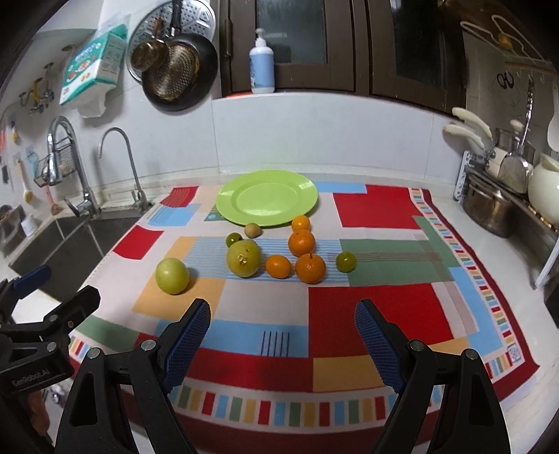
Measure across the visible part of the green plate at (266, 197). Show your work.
Physical size ~ 22.8 cm
Opposite edges: (216, 198), (318, 198)
Apparent size = 318 - 216 = 102 px
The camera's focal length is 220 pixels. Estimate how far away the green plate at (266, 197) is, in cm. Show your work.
Distance from the camera = focal length * physical size / apparent size = 220 * 22.8 / 102 = 49.2 cm
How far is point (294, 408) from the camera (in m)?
0.153
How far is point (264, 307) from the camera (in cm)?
25.4
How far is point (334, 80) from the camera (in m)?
0.451
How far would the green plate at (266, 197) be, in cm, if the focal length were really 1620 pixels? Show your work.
Distance from the camera = focal length * physical size / apparent size = 1620 * 22.8 / 102 = 362.1 cm
